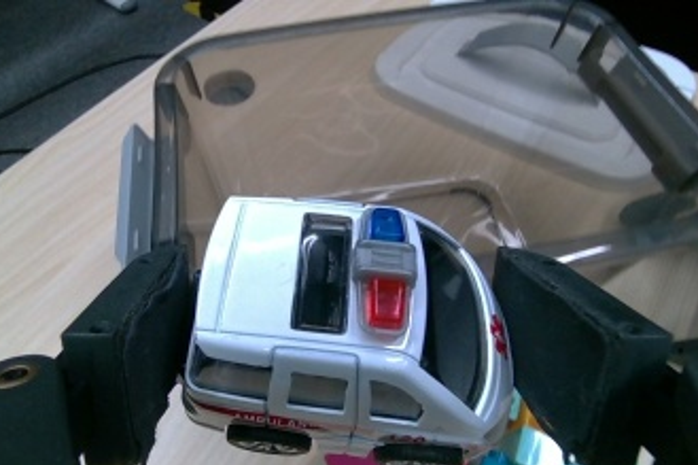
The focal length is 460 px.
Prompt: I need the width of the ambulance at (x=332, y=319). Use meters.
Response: Approximately 0.057 m

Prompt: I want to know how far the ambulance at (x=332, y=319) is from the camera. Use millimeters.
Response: Approximately 80 mm

